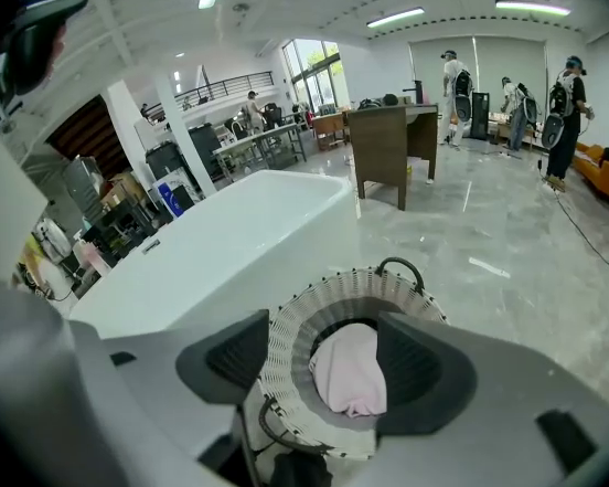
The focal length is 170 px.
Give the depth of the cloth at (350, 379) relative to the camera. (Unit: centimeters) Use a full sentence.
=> The estimated depth of the cloth at (350, 379) from the camera is 39.7 cm.
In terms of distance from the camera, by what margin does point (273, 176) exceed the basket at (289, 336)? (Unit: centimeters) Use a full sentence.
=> The range offset of point (273, 176) beyond the basket at (289, 336) is 38.0 cm.
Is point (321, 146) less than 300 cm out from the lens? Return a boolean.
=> False
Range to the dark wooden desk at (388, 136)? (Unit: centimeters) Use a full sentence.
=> The distance between the camera and the dark wooden desk at (388, 136) comes out to 91.0 cm.
